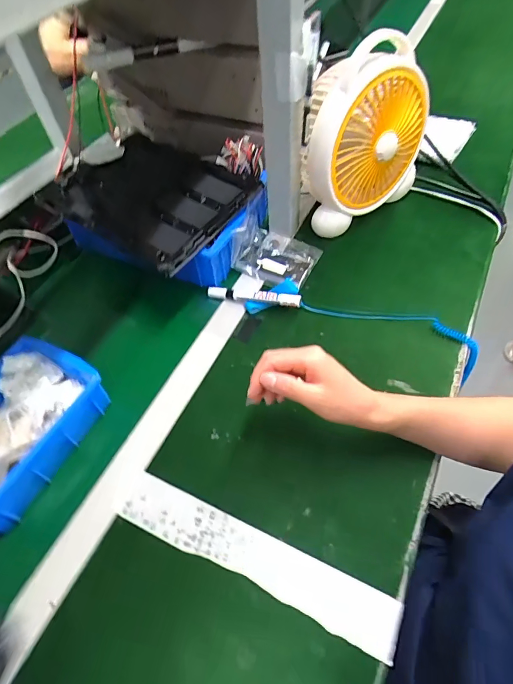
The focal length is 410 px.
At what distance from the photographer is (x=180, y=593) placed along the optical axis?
15.72 inches

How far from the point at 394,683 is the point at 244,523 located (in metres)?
0.199

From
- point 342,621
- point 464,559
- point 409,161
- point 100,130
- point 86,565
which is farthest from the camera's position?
point 100,130

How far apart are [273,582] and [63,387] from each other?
1.075 ft

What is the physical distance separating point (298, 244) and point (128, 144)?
319 mm

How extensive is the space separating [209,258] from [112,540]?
1.221ft

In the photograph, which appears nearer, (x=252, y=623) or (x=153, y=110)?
(x=252, y=623)

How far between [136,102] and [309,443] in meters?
0.673

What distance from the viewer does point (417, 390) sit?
20.35 inches

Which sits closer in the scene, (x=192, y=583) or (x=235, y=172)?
(x=192, y=583)

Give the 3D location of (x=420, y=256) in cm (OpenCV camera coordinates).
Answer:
(28.3, -14.7, 70.1)

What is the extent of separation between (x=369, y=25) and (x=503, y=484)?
1.431 metres

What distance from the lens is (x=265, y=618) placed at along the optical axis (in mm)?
382

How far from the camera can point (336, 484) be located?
44.4 centimetres

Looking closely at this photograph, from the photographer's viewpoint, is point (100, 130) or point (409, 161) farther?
point (100, 130)

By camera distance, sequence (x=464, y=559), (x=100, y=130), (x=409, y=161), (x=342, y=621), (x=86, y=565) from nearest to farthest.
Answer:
(x=464, y=559) → (x=342, y=621) → (x=86, y=565) → (x=409, y=161) → (x=100, y=130)

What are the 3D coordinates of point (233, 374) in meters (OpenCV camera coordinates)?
(-0.031, 0.044, 0.543)

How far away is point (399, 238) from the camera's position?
0.700 m

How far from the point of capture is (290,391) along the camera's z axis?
1.298ft

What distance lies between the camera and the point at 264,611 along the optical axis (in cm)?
38.5

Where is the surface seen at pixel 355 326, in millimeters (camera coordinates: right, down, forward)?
(138, -21, 568)

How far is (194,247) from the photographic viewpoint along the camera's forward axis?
21.67 inches

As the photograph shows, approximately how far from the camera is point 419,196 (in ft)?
2.342
